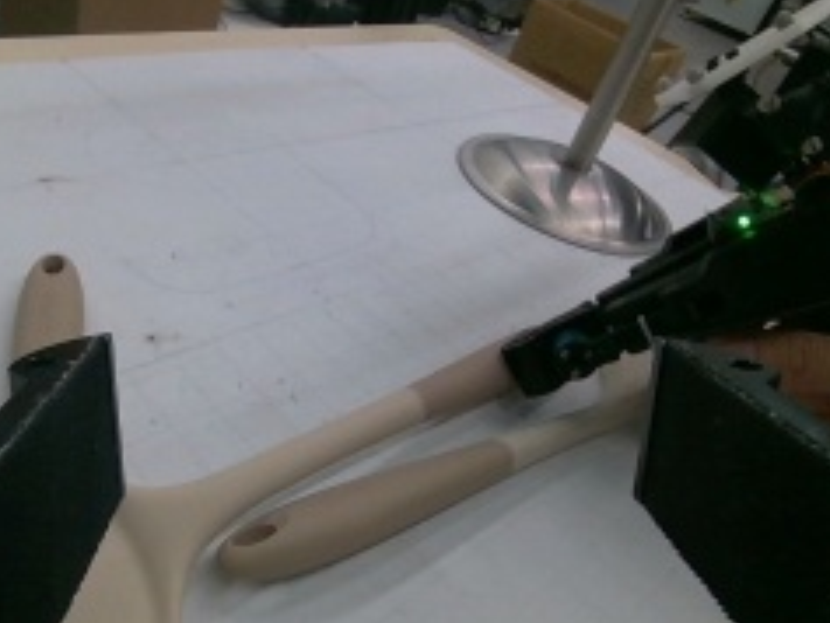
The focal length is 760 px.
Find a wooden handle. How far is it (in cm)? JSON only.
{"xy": [54, 309], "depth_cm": 26.5}
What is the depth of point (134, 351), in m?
0.282
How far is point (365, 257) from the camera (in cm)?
37.7
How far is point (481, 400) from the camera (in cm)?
30.3
